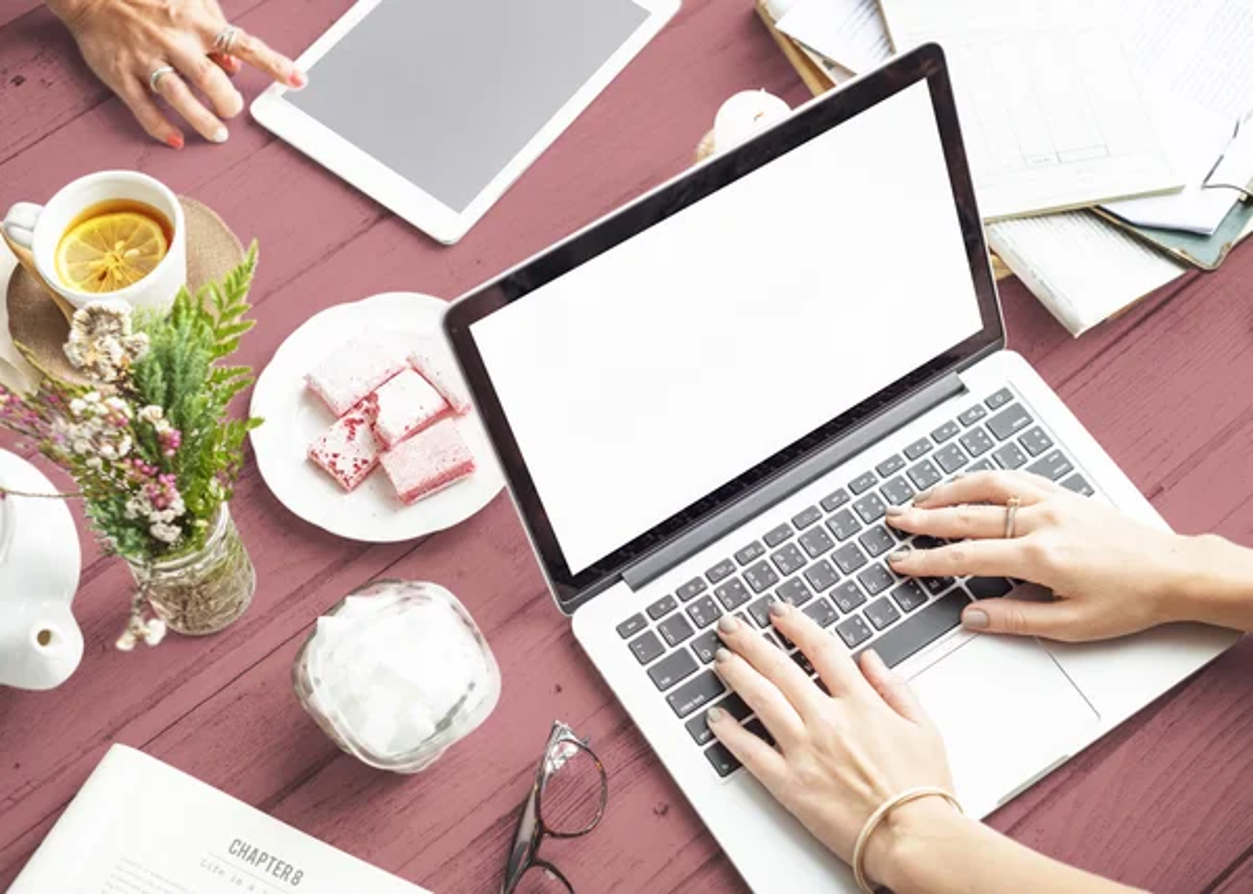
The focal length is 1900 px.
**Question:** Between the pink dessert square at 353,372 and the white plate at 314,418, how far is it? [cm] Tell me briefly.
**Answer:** About 3.8 centimeters, straight-line.

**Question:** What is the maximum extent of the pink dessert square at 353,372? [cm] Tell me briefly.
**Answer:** I'd guess 5.3 centimeters.

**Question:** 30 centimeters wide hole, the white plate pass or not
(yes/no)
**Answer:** yes

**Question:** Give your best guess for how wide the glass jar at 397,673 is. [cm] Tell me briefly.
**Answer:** I'd put it at 11.2 centimeters.

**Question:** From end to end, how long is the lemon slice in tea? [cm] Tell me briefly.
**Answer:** I'd guess 6.6 centimeters.

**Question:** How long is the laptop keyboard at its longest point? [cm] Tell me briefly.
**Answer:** It's 27.4 centimeters long.

